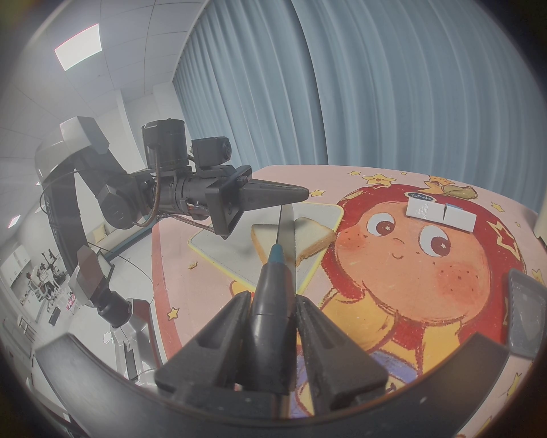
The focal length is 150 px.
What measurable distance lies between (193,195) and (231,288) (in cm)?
12.0

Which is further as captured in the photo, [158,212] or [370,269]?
[158,212]

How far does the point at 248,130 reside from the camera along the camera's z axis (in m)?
1.385

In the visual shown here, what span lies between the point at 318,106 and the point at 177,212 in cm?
105.5

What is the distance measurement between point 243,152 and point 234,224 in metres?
1.709

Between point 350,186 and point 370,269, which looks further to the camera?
point 350,186

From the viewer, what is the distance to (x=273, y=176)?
0.541 metres

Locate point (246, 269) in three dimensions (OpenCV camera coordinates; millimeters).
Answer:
(-37, 68, 189)

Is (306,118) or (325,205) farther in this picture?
(306,118)

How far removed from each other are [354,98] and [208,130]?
204.5 centimetres

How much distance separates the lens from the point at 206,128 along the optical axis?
193.7cm

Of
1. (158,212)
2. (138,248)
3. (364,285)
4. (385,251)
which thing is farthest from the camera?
(138,248)

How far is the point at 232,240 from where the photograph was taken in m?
0.252

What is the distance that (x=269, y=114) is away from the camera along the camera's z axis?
1125 mm

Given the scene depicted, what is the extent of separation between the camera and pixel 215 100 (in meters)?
1.442

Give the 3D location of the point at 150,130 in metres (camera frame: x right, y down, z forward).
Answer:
(-0.146, -0.103, 0.126)

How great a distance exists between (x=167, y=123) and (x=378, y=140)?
100.3 centimetres

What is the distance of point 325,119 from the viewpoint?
2.566 ft

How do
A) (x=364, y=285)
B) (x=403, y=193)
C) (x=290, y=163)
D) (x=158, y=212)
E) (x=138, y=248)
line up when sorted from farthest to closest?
(x=138, y=248), (x=290, y=163), (x=403, y=193), (x=158, y=212), (x=364, y=285)

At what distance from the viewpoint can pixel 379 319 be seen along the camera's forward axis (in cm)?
9.7

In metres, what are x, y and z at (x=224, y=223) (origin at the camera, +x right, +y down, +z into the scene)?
(-0.047, 0.005, 0.136)

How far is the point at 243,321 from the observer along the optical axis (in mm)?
62

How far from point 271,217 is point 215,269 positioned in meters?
0.138
